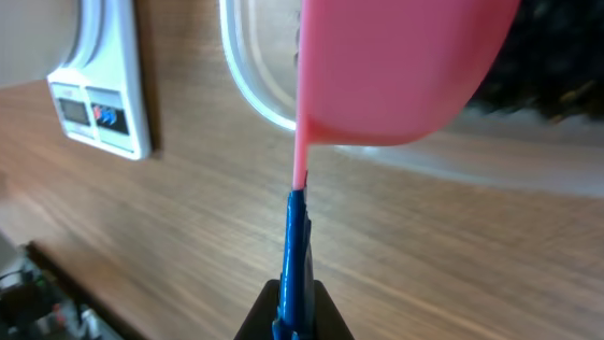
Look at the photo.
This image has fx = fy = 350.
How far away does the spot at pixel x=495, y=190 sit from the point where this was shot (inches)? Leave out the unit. 6.3
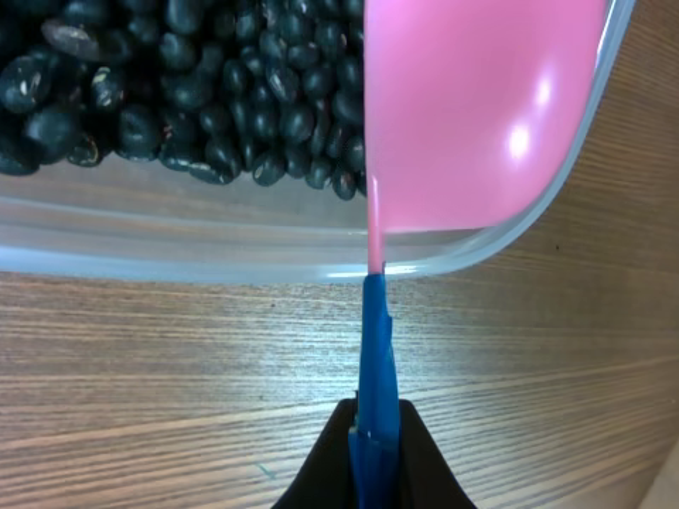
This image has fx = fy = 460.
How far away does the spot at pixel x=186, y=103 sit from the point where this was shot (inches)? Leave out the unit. 4.5
